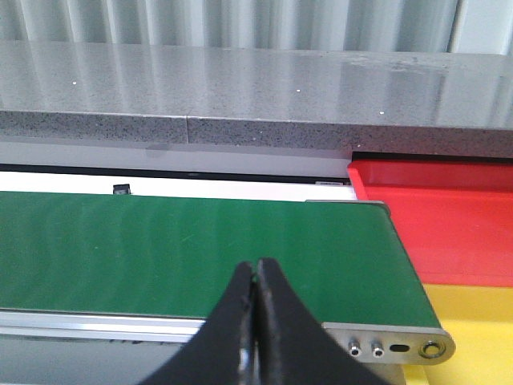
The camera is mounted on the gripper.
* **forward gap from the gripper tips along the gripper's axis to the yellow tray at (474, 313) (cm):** 17.7
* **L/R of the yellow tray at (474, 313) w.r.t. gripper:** right
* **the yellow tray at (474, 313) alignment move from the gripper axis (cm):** right: 18.1; down: 14.8
